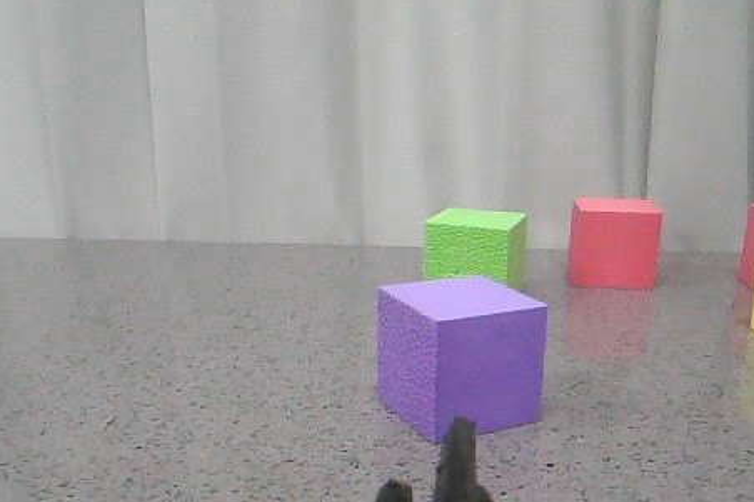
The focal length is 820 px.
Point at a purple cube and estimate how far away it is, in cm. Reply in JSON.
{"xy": [461, 341], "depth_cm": 36.1}
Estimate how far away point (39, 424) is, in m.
0.384
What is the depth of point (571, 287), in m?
0.638
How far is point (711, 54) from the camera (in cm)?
70.2
